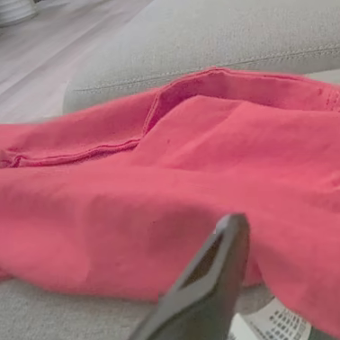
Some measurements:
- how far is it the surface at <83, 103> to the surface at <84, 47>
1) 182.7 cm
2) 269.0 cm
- 1
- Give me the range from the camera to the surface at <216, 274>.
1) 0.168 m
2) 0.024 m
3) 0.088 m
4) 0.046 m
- 3
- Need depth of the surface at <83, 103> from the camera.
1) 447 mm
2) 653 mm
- 2
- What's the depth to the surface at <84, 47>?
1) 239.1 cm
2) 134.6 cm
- 1
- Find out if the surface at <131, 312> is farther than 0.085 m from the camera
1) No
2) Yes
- 2
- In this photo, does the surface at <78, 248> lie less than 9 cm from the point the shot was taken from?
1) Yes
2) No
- 2
